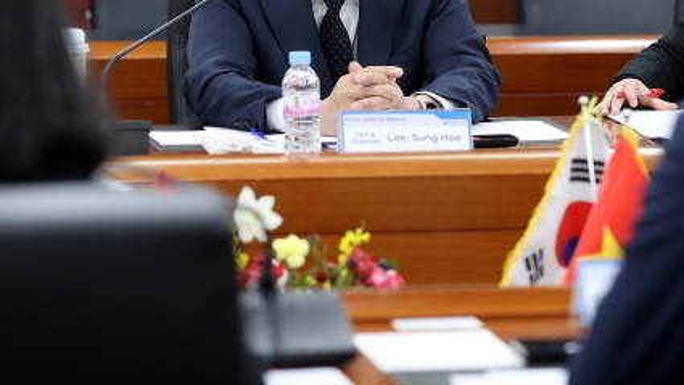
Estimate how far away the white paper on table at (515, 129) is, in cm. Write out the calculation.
Endpoints: (472, 132), (567, 132)
Actual span ≈ 17.0 cm
Span in the image = 567 - 472 = 95 px
Focal length ≈ 2800 px
Depth = focal length · actual span / span in the image = 2800 · 17.0 / 95 = 501.1 cm
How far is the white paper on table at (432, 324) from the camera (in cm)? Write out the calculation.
Endpoints: (391, 324), (482, 322)
Actual span ≈ 8.9 cm
Span in the image = √((482 - 391)² + (324 - 322)²) = 91 px
Depth = focal length · actual span / span in the image = 2800 · 8.9 / 91 = 273.8 cm
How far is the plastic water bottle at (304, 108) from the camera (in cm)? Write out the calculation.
Endpoints: (300, 50), (302, 153)
Actual span ≈ 16.0 cm
Span in the image = √((302 - 300)² + (153 - 50)²) = 103 px
Depth = focal length · actual span / span in the image = 2800 · 16.0 / 103 = 435.0 cm
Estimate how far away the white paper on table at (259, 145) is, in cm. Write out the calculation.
Endpoints: (149, 138), (337, 142)
Actual span ≈ 30.2 cm
Span in the image = √((337 - 149)² + (142 - 138)²) = 188 px
Depth = focal length · actual span / span in the image = 2800 · 30.2 / 188 = 449.8 cm
